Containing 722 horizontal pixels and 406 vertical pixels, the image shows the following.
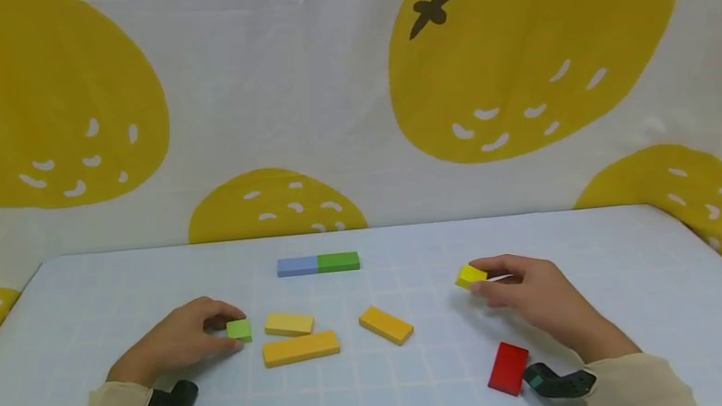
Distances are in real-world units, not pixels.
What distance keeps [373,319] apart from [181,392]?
249 millimetres

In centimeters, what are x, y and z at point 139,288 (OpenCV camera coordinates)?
(-33.0, 14.0, 58.7)

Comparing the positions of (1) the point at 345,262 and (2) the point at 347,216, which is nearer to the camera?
(1) the point at 345,262

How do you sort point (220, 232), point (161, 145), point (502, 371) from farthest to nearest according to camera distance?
point (220, 232), point (161, 145), point (502, 371)

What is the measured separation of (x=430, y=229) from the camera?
2.376 feet

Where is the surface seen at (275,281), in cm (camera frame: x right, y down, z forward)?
(-12.3, 12.7, 60.1)

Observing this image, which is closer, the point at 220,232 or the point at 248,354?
the point at 248,354

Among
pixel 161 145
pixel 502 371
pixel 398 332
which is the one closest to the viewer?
pixel 502 371

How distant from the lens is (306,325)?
0.517 metres

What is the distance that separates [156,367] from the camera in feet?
1.288

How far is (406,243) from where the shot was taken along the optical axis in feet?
2.264

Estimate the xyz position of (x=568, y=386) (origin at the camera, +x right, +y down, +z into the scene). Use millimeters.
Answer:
(196, 195, 423)

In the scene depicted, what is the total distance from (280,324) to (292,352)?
48 mm

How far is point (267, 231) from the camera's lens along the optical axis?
0.698 m

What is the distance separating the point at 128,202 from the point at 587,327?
0.619 metres

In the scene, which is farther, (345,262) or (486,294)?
(345,262)

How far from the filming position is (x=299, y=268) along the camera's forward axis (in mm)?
629

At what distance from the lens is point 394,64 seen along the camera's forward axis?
0.572 m

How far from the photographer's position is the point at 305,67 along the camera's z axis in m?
0.552

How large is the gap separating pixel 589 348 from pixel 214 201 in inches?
20.47

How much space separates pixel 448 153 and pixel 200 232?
411 mm

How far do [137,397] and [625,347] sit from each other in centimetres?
45.3

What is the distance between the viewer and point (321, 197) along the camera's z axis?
681mm
